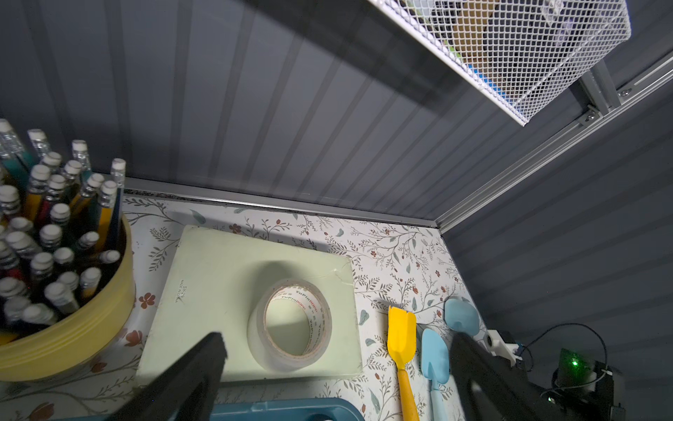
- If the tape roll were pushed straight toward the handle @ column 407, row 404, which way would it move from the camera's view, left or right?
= right
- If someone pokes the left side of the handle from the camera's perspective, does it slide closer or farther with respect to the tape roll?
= farther
